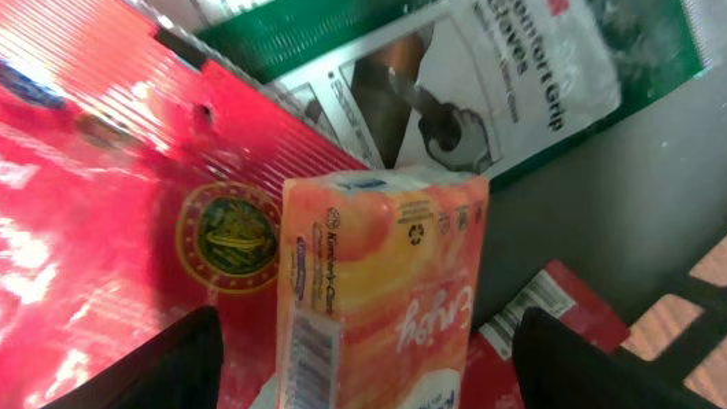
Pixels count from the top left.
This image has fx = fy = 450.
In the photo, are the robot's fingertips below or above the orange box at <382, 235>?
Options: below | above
below

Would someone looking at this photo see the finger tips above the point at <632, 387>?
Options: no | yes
yes

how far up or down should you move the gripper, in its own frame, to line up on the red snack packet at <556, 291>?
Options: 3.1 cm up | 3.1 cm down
3.1 cm down

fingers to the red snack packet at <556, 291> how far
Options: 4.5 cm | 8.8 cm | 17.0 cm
8.8 cm

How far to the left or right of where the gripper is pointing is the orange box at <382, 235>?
0.4 cm right

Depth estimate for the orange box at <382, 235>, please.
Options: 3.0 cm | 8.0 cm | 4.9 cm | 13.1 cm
8.0 cm

